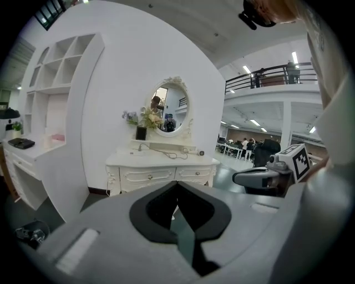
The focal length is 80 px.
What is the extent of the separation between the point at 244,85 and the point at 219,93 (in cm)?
323.3

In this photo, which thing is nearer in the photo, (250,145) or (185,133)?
(185,133)

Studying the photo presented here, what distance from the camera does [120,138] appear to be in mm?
818

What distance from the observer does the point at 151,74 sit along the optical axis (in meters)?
0.782

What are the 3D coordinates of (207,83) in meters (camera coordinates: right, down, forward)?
(0.447, -0.877, 1.087)

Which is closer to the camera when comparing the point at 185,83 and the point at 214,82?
the point at 185,83

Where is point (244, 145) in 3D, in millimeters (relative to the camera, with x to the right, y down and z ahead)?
(4993, 384, 5309)

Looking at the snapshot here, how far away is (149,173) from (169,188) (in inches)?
20.46

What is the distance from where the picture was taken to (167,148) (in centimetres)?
93.6

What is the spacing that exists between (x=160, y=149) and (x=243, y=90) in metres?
4.113

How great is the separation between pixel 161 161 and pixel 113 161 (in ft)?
1.072

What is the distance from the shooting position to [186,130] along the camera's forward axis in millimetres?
1083

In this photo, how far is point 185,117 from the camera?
3.538 feet

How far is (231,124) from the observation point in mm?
5106

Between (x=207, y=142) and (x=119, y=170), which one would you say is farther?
(x=207, y=142)

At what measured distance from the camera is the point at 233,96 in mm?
2984

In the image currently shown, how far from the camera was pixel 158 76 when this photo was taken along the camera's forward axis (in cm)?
81.6
